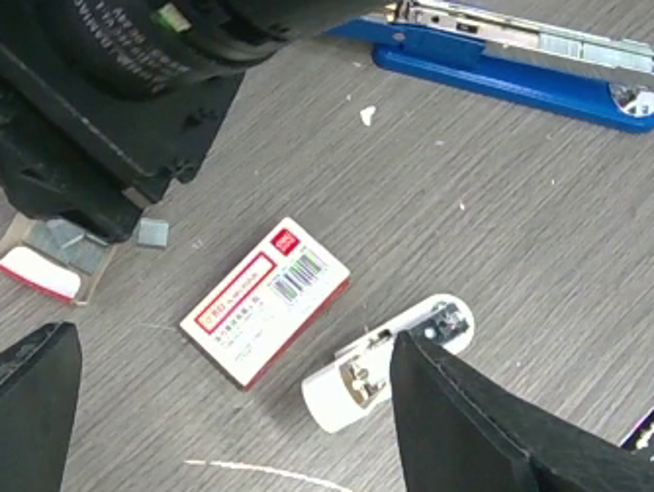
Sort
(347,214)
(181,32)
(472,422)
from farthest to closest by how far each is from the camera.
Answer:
(347,214), (181,32), (472,422)

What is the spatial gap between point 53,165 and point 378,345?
0.163 m

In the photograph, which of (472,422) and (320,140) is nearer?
(472,422)

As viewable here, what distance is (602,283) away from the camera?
381mm

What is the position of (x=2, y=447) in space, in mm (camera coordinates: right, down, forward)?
(-44, 27, 100)

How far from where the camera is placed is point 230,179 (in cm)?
35.6

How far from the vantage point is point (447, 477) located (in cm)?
11.1

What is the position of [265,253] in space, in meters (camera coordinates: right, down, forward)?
(-0.027, 0.003, 0.333)

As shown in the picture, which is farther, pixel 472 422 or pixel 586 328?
pixel 586 328

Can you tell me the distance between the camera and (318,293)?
0.332 metres

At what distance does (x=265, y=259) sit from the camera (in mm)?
332

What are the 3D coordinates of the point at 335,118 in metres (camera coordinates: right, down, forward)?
(0.004, -0.061, 0.375)

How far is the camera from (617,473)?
81 mm

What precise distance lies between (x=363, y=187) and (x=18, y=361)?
10.43 inches

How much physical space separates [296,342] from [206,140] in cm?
13.6

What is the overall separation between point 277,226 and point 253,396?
3.08 inches

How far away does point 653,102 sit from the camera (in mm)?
404

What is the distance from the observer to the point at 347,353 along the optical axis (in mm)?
320

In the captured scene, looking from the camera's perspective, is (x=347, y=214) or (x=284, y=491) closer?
(x=284, y=491)

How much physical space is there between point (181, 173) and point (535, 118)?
235 millimetres

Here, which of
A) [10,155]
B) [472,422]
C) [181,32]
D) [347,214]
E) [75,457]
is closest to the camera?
[472,422]

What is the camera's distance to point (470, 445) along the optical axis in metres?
0.101
